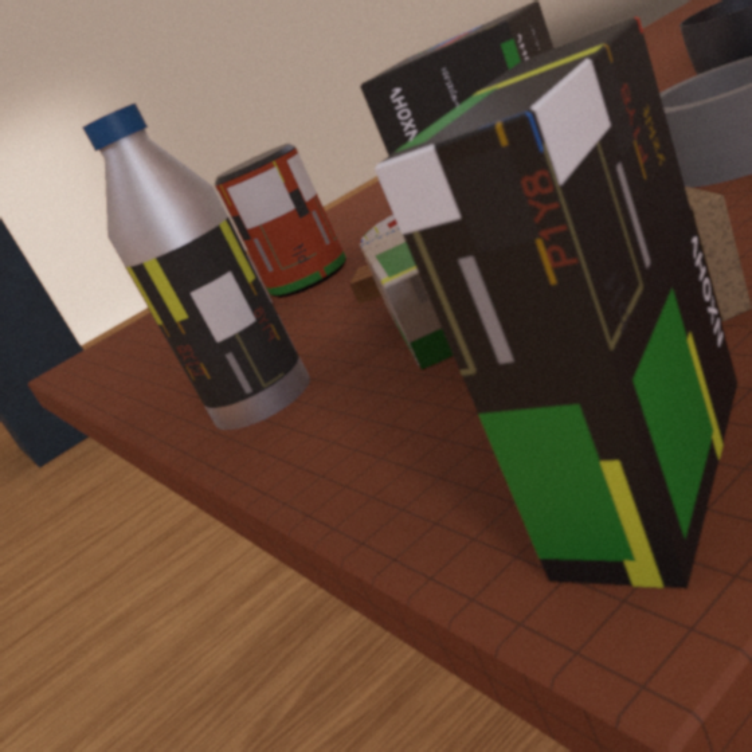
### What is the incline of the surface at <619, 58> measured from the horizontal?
90°

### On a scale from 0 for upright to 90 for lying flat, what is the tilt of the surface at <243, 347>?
0°

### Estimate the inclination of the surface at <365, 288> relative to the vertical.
1°

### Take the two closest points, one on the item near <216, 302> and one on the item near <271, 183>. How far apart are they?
17.0 cm

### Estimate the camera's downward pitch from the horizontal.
21°

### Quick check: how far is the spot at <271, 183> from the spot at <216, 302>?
23.2 cm

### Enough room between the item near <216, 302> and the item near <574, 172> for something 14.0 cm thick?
Yes

